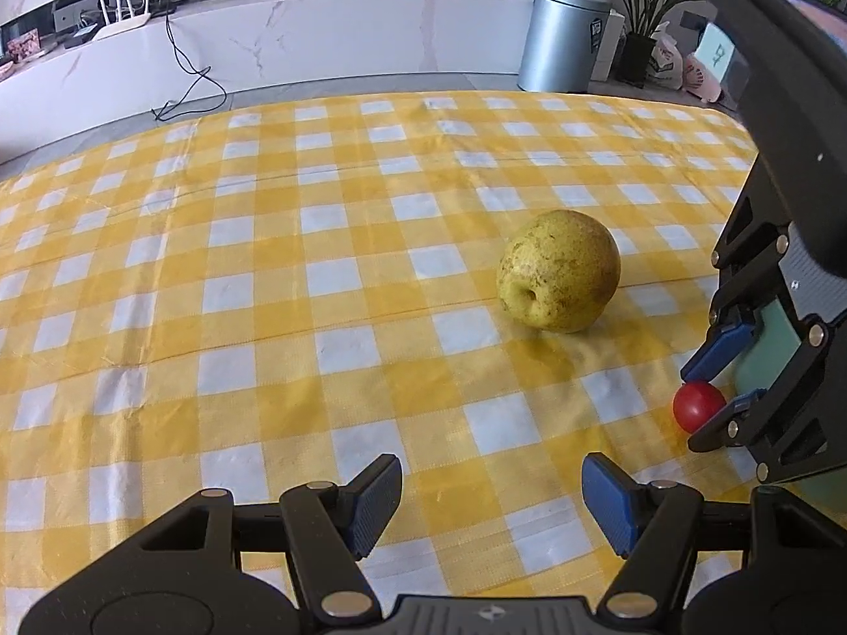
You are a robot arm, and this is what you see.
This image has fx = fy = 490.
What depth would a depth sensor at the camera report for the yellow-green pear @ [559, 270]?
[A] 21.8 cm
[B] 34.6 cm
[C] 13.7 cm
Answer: [A] 21.8 cm
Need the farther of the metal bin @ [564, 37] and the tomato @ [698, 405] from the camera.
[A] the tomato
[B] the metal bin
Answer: [B] the metal bin
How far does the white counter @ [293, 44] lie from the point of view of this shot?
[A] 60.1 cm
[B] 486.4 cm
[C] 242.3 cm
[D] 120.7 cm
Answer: [D] 120.7 cm
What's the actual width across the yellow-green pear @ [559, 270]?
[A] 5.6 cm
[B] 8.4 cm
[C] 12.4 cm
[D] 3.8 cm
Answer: [A] 5.6 cm
